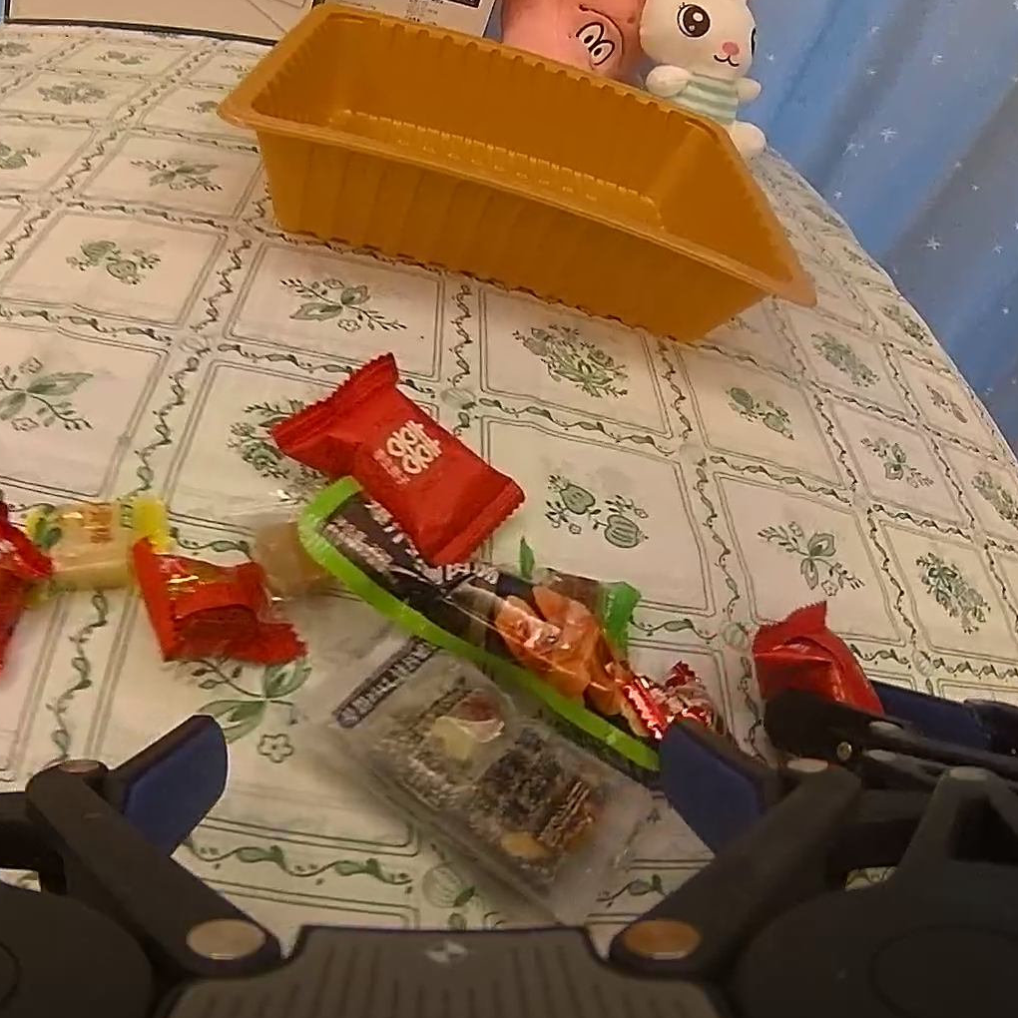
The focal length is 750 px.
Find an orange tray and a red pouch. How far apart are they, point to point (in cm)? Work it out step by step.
Orange tray: pixel (455, 191), depth ≈ 28.2 cm
Red pouch: pixel (366, 429), depth ≈ 22.0 cm
Offset in the image plane ≈ 11.4 cm
Depth offset = 28.2 - 22.0 = 6.2 cm
Distance = √(offset in the image plane² + depth offset²) = √(11.4² + 6.2²) = 13.0 cm
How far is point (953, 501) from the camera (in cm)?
35.5
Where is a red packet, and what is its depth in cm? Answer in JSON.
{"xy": [799, 651], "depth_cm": 20.6}
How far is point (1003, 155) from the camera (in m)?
0.64
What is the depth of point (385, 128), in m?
0.41
